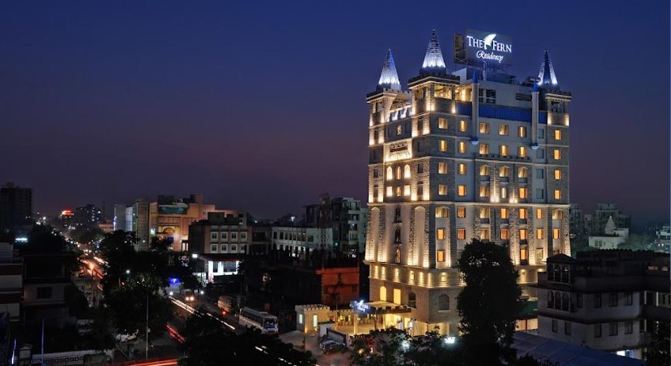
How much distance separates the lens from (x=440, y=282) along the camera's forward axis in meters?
69.6

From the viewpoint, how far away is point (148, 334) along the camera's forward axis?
55656 mm

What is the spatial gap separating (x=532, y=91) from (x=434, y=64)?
13.7m

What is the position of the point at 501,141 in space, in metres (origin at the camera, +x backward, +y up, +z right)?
(-76.12, 5.13, 20.71)

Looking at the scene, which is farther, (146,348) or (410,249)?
(410,249)

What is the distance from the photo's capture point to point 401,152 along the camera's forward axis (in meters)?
76.4

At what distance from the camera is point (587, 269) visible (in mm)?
53500

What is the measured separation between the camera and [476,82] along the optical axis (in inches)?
2916

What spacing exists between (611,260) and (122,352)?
4408 cm

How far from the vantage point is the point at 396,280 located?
7481cm

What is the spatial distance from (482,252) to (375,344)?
42.5 feet

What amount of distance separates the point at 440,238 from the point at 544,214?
16.6 m

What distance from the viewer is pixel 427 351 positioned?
1289 inches

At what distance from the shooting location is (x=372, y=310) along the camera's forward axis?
69.4 meters

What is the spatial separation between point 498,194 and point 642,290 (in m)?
23.8

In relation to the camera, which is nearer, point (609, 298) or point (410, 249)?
point (609, 298)

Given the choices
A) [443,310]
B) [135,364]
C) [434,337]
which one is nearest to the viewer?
[434,337]

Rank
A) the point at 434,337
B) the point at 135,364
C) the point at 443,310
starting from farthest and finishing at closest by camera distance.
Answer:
the point at 443,310 → the point at 135,364 → the point at 434,337

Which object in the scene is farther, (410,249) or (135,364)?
(410,249)

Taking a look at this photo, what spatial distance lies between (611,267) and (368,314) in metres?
27.0

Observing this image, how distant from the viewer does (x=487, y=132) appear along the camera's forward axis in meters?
75.1

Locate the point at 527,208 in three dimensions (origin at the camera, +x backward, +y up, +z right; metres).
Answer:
(-77.19, -3.28, 24.24)

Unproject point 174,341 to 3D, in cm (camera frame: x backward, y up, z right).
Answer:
(-5972, -1553, -1571)
